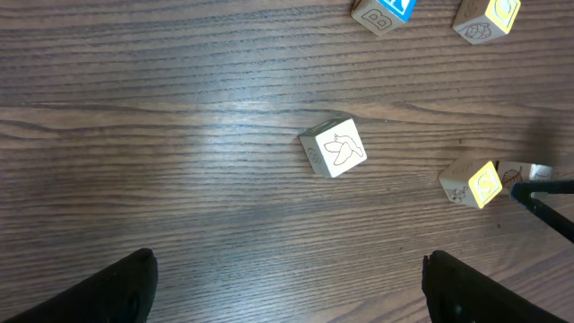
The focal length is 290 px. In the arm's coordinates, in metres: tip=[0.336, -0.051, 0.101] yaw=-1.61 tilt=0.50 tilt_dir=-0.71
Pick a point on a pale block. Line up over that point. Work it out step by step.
Pale block: pixel (332, 143)
Where the gripper would land: (234, 199)
Offset right in the picture ≈ 0.057 m
Offset up in the picture ≈ 0.040 m
Picture right, in the arm's axes = (cos(yaw), sin(yaw)) = (cos(-1.61), sin(-1.61)) = (-0.039, -0.999)
Picture up, in the arm's axes = (-sin(yaw), cos(yaw)) = (0.999, -0.039)
Move = offset right × picture right + offset up × picture up = 0.057 × (-0.039, -0.999) + 0.040 × (0.999, -0.039) = (0.038, -0.059) m
Goal = tip + move = (0.336, -0.051) + (0.038, -0.059) = (0.374, -0.110) m
Length of the move = √(0.038² + (-0.059)²) = 0.070 m
Already lined up (within 0.02 m)? 0.070 ≥ 0.02, so no
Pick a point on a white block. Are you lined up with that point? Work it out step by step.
White block: pixel (485, 18)
Where the gripper would land: (234, 199)
Offset right in the picture ≈ 0.187 m
Offset up in the picture ≈ 0.137 m
Picture right, in the arm's axes = (cos(yaw), sin(yaw)) = (cos(-1.61), sin(-1.61)) = (-0.039, -0.999)
Picture up, in the arm's axes = (-sin(yaw), cos(yaw)) = (0.999, -0.039)
Move = offset right × picture right + offset up × picture up = 0.187 × (-0.039, -0.999) + 0.137 × (0.999, -0.039) = (0.130, -0.192) m
Goal = tip + move = (0.336, -0.051) + (0.130, -0.192) = (0.466, -0.243) m
Length of the move = √(0.130² + (-0.192)²) = 0.232 m
Lined up (within 0.02 m)? 0.232 ≥ 0.02, so no
